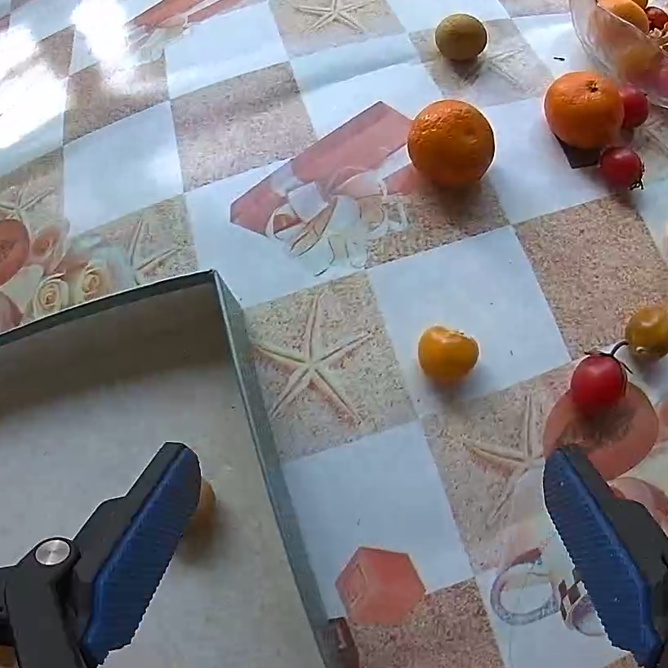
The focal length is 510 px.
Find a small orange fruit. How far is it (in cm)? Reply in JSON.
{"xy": [449, 139], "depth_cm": 18.9}
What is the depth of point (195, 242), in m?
0.208
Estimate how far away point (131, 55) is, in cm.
24.9
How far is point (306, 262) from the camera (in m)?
0.205
